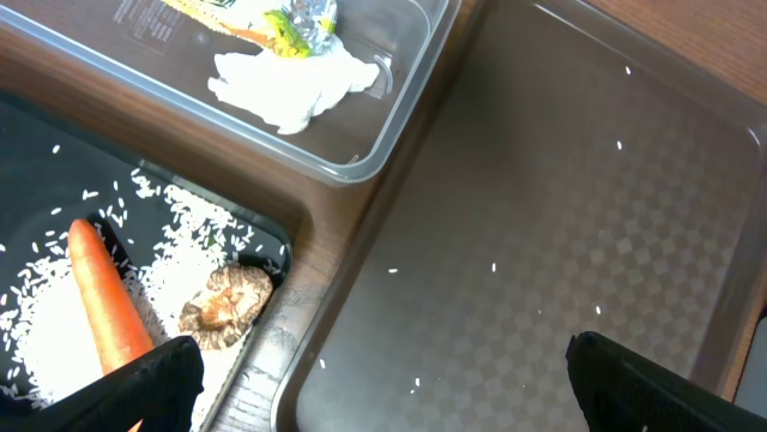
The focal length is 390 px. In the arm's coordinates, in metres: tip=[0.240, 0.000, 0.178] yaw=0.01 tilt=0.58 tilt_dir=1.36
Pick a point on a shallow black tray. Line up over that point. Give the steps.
Shallow black tray: pixel (35, 156)
Going straight down, the gripper lands at: (347, 291)
Error right in the picture ~ -0.212 m
Error up in the picture ~ 0.088 m
Picture right, in the arm's axes = (cos(yaw), sin(yaw)) = (cos(0.01), sin(0.01)) = (1.000, 0.010)
Picture up, in the arm's axes = (-sin(yaw), cos(yaw)) = (-0.010, 1.000)
Move = error right * picture right + error up * picture up = -0.212 * (1.000, 0.010) + 0.088 * (-0.010, 1.000) = (-0.213, 0.086) m
Target = tip + move = (0.240, 0.000) + (-0.213, 0.086) = (0.027, 0.086) m
Length of the move = sqrt((-0.213)**2 + 0.086**2) = 0.230 m
Lined up before the move (within 0.02 m)? 0.230 >= 0.02, so no
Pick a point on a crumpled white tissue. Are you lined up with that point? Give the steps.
Crumpled white tissue: pixel (294, 88)
Going straight down, the gripper lands at: (347, 291)
Error right in the picture ~ -0.040 m
Error up in the picture ~ 0.135 m
Picture right, in the arm's axes = (cos(yaw), sin(yaw)) = (cos(0.01), sin(0.01)) = (1.000, 0.010)
Picture up, in the arm's axes = (-sin(yaw), cos(yaw)) = (-0.010, 1.000)
Move = error right * picture right + error up * picture up = -0.040 * (1.000, 0.010) + 0.135 * (-0.010, 1.000) = (-0.041, 0.135) m
Target = tip + move = (0.240, 0.000) + (-0.041, 0.135) = (0.199, 0.135) m
Length of the move = sqrt((-0.041)**2 + 0.135**2) = 0.141 m
Lined up (within 0.02 m)? 0.141 >= 0.02, so no
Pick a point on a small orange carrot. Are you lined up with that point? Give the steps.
Small orange carrot: pixel (103, 299)
Going straight down, the gripper lands at: (347, 291)
Error right in the picture ~ -0.147 m
Error up in the picture ~ -0.004 m
Picture right, in the arm's axes = (cos(yaw), sin(yaw)) = (cos(0.01), sin(0.01)) = (1.000, 0.010)
Picture up, in the arm's axes = (-sin(yaw), cos(yaw)) = (-0.010, 1.000)
Move = error right * picture right + error up * picture up = -0.147 * (1.000, 0.010) + (-0.004) * (-0.010, 1.000) = (-0.147, -0.005) m
Target = tip + move = (0.240, 0.000) + (-0.147, -0.005) = (0.093, -0.005) m
Length of the move = sqrt((-0.147)**2 + (-0.005)**2) = 0.147 m
Lined up (within 0.02 m)? 0.147 >= 0.02, so no
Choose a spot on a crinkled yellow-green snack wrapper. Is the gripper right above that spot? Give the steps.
Crinkled yellow-green snack wrapper: pixel (282, 18)
Going straight down, the gripper lands at: (347, 291)
Error right in the picture ~ -0.042 m
Error up in the picture ~ 0.152 m
Picture right, in the arm's axes = (cos(yaw), sin(yaw)) = (cos(0.01), sin(0.01)) = (1.000, 0.010)
Picture up, in the arm's axes = (-sin(yaw), cos(yaw)) = (-0.010, 1.000)
Move = error right * picture right + error up * picture up = -0.042 * (1.000, 0.010) + 0.152 * (-0.010, 1.000) = (-0.044, 0.152) m
Target = tip + move = (0.240, 0.000) + (-0.044, 0.152) = (0.196, 0.152) m
Length of the move = sqrt((-0.044)**2 + 0.152**2) = 0.158 m
Lined up (within 0.02 m)? 0.158 >= 0.02, so no
